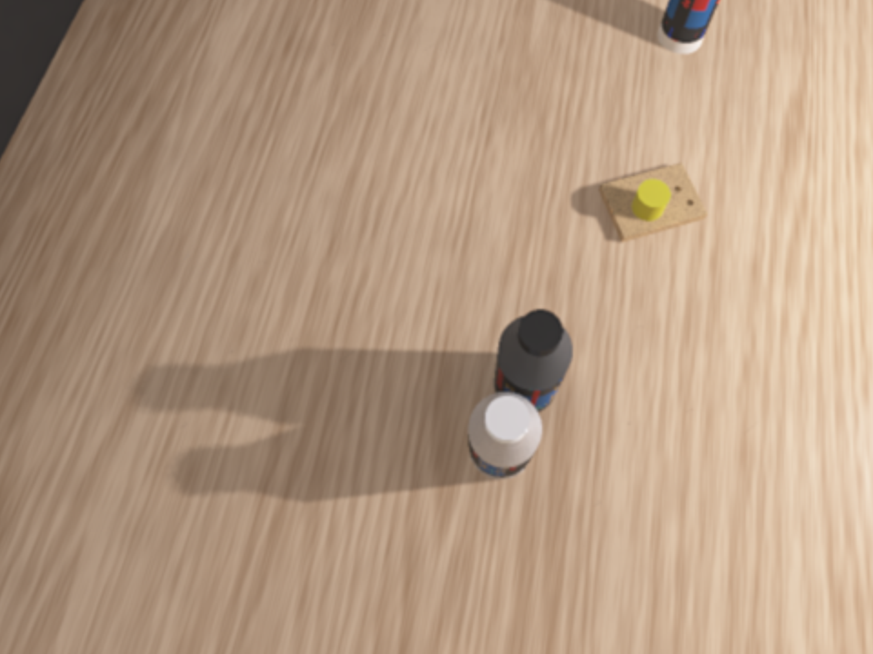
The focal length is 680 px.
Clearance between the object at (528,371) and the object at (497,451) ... 0.5 centimeters
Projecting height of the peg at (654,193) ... 2.6 centimeters
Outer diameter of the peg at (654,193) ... 3.0 centimeters
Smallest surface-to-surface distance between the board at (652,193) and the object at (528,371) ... 13.7 centimeters
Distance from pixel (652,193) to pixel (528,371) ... 23.5 centimeters
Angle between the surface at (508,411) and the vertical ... 90°
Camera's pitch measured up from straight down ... 20°
